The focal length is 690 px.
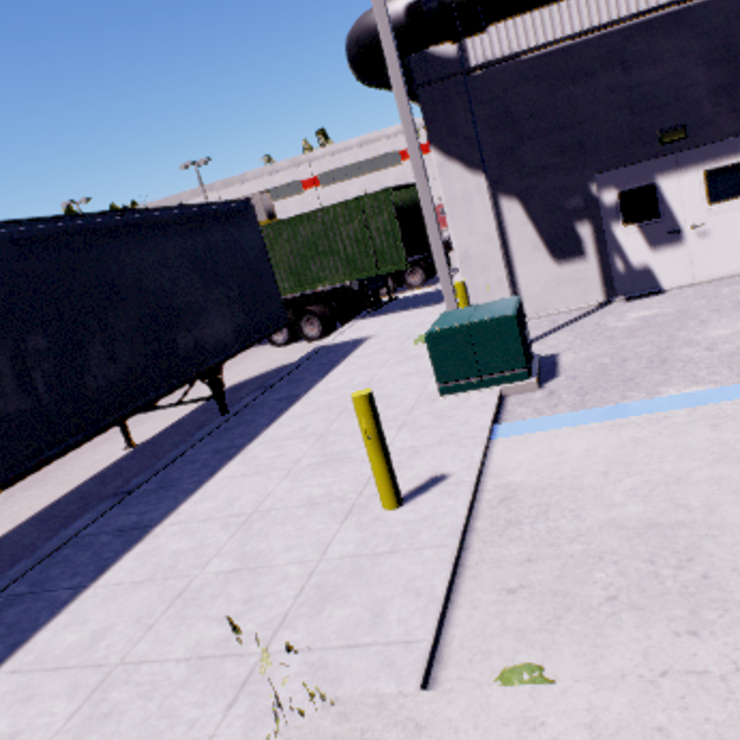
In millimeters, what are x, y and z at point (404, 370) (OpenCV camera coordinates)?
(639, 21, 12385)

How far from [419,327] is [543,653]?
12.5 metres

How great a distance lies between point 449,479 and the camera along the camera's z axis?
6967 mm

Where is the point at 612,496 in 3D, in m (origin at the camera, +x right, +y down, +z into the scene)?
(2.11, 1.11, 5.89)

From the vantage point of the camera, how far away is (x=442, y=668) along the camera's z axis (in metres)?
4.30

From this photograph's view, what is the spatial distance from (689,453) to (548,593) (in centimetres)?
242

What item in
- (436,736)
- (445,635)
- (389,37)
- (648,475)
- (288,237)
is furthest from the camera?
(288,237)

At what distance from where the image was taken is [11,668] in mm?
5620

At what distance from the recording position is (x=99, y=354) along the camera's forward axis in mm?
9476

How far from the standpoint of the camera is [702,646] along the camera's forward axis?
3.86 m

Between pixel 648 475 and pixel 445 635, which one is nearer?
pixel 445 635

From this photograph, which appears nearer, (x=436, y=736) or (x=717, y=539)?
(x=436, y=736)

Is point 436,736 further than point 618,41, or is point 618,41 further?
point 618,41

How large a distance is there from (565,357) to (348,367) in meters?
4.68

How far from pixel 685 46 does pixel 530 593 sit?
1170cm

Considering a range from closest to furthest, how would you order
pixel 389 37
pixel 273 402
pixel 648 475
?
pixel 648 475 < pixel 389 37 < pixel 273 402

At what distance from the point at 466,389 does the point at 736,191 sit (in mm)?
7417

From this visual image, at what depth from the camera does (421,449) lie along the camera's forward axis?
8.06 m

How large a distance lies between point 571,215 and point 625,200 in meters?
1.05

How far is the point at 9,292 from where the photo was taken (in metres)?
8.24

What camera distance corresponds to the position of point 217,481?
29.4ft

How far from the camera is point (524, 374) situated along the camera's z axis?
31.4 ft

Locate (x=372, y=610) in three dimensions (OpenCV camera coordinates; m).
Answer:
(0.02, 1.77, 4.99)
